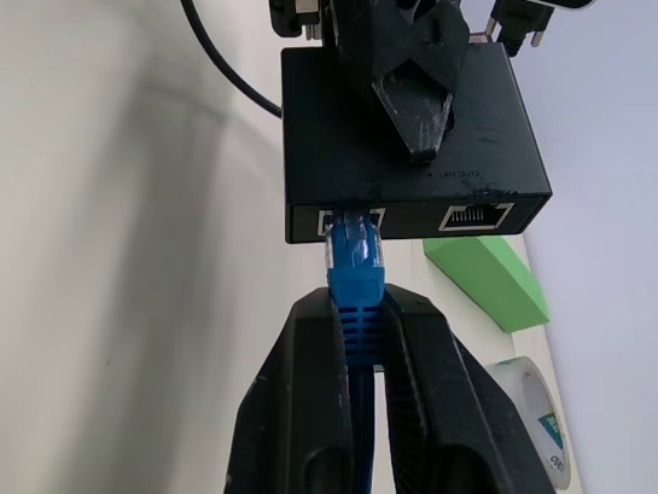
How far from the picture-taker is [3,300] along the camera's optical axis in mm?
139

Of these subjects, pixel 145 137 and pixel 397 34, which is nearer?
pixel 397 34

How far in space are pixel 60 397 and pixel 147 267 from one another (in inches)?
2.39

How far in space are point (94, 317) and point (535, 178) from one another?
0.468 feet

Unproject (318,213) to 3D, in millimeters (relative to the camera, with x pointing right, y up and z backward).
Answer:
(-2, 7, -103)

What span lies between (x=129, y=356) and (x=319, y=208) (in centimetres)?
10.4

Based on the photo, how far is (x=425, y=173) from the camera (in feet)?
0.34

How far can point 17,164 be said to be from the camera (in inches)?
6.28

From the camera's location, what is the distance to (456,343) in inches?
3.01

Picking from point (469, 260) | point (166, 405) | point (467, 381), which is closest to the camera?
point (467, 381)

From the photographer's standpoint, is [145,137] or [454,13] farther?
[145,137]

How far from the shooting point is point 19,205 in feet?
0.51

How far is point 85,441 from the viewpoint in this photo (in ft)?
0.46

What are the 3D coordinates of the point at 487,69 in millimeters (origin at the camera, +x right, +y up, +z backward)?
(37, 42, -115)

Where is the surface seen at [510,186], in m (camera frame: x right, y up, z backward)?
(0.039, 0.013, -0.104)

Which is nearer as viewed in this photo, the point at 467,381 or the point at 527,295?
the point at 467,381

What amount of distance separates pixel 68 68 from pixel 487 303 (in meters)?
0.42

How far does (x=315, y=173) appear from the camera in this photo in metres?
0.10

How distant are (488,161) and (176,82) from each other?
19.5 centimetres

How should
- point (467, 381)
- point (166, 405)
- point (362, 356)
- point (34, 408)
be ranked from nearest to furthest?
1. point (467, 381)
2. point (362, 356)
3. point (34, 408)
4. point (166, 405)

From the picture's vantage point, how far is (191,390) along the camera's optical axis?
18.0 centimetres

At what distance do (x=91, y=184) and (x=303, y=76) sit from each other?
0.11 metres

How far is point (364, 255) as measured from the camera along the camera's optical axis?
0.09m
